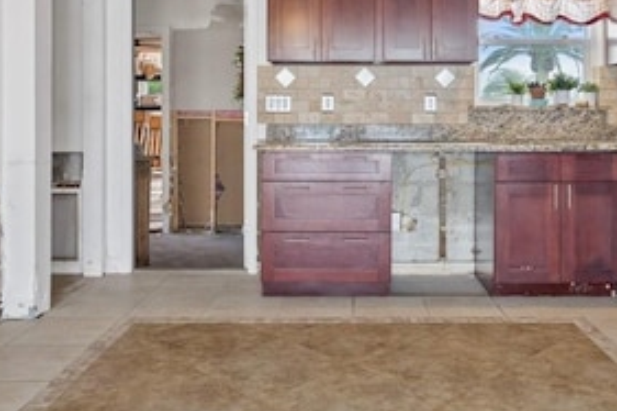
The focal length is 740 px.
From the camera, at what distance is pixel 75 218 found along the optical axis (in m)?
5.15

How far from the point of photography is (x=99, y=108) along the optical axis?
197 inches

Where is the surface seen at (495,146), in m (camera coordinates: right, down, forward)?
(1.10, -0.35, 4.28)

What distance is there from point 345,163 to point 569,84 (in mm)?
1753

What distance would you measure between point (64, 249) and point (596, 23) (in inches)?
157

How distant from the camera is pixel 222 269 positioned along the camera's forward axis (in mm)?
5355

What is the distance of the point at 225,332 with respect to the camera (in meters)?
3.76

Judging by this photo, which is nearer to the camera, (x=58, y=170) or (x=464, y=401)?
(x=464, y=401)

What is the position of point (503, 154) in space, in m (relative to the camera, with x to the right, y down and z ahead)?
(1.15, -0.30, 4.28)

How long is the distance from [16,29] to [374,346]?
2475mm

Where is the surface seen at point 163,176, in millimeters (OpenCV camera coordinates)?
(-1411, -294, 7225)

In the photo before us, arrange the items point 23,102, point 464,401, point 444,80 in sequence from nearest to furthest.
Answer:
point 464,401, point 23,102, point 444,80

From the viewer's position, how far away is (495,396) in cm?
286

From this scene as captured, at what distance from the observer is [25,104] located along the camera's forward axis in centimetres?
390

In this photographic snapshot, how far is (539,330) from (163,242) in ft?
12.3

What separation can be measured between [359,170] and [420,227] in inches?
38.5

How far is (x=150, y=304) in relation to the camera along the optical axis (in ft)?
14.2

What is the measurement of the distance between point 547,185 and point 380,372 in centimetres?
181

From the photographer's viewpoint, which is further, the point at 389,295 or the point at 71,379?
the point at 389,295

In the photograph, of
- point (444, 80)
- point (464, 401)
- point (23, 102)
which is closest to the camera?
point (464, 401)

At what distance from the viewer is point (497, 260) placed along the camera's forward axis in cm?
440

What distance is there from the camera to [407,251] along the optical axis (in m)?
5.16

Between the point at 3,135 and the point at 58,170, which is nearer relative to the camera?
the point at 3,135
